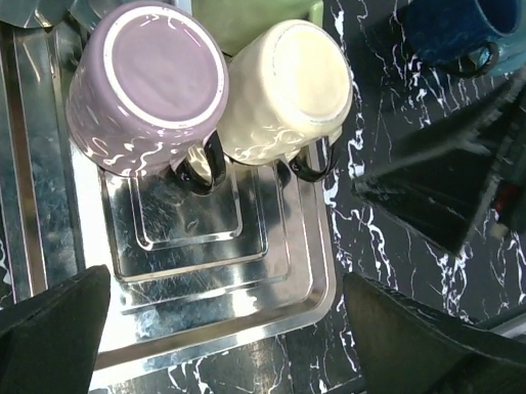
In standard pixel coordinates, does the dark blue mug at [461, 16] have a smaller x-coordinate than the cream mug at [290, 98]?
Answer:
No
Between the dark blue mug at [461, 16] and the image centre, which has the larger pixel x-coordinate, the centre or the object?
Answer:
The object
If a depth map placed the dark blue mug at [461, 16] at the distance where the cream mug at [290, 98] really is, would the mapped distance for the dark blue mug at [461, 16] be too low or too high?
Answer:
Too low
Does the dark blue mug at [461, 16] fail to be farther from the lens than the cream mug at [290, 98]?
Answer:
No
